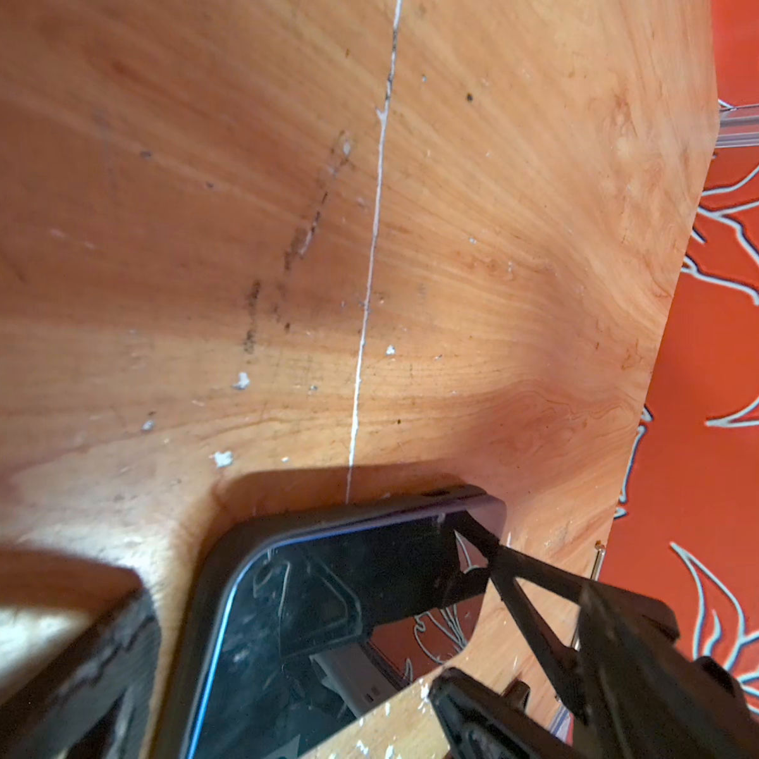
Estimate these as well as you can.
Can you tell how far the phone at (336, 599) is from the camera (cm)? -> 12.8
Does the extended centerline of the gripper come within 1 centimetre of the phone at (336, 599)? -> no
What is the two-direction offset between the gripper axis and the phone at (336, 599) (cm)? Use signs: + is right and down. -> [-0.6, 2.8]
